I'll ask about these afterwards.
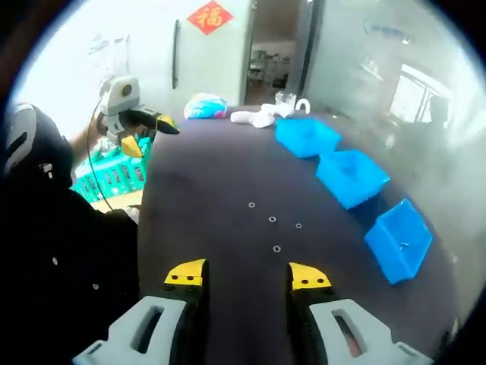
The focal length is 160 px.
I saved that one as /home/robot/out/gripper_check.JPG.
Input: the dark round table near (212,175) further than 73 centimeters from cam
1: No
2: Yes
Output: 1
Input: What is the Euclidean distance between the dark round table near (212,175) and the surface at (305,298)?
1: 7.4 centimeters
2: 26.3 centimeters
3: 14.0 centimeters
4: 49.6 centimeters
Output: 2
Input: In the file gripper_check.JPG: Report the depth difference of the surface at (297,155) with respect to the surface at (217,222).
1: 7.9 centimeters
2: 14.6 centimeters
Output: 2
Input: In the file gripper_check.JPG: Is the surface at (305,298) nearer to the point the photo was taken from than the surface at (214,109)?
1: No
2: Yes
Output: 2
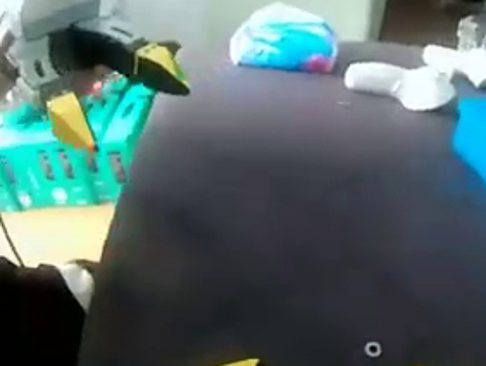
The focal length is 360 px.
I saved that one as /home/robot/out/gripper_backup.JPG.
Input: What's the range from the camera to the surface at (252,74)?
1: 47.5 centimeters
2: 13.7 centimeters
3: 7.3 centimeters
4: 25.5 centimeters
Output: 1
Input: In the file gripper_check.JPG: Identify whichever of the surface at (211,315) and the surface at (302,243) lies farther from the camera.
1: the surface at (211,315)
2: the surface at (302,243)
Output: 2
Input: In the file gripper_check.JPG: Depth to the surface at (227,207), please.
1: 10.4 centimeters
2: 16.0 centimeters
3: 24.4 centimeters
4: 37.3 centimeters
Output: 3
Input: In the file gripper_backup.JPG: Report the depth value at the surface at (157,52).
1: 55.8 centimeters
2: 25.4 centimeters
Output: 2
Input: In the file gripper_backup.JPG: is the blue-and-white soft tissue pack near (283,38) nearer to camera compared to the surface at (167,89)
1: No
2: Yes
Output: 1
